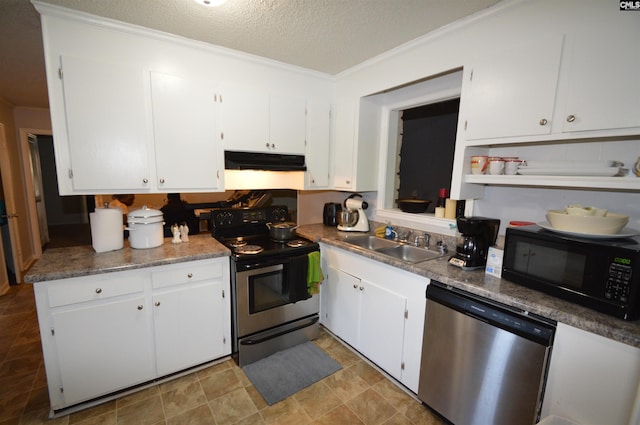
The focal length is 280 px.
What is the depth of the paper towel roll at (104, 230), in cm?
196.6
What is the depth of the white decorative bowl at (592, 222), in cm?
126.4
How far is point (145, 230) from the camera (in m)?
2.07
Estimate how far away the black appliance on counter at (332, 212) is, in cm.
305.5
